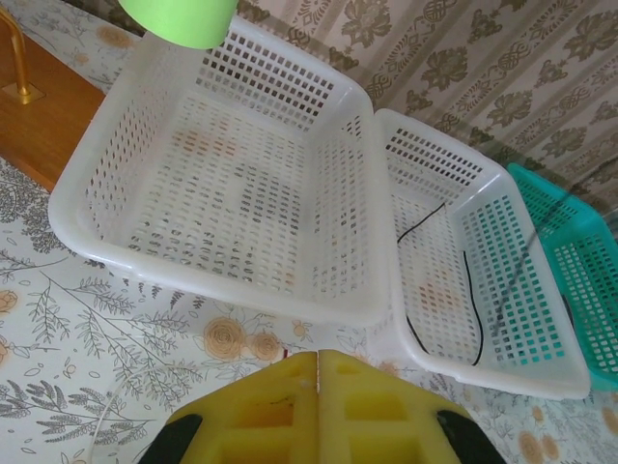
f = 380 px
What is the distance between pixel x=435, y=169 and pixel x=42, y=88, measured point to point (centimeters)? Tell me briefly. About 50.8 cm apart.
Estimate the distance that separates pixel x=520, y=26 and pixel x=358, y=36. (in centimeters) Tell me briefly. I'd say 21.8 cm.
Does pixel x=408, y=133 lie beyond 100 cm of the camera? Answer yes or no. No.
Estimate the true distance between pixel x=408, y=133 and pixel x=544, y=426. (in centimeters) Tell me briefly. Around 43.4 cm.
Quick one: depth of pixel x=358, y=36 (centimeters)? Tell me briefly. Close to 51.6 cm.
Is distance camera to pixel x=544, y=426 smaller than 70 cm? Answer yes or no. Yes.
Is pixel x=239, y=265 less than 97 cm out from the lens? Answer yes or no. Yes.
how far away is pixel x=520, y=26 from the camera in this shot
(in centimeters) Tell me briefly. 50.1 cm or so.
